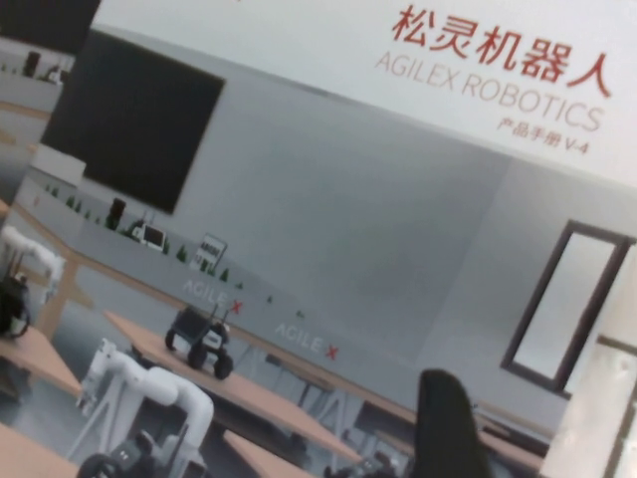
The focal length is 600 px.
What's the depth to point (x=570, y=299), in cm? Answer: Depth: 17.0 cm.
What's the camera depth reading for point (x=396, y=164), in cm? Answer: Its depth is about 19.2 cm.
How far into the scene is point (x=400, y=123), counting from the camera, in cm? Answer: Its depth is about 19.4 cm.
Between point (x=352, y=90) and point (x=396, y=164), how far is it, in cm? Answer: Close to 3.0 cm.
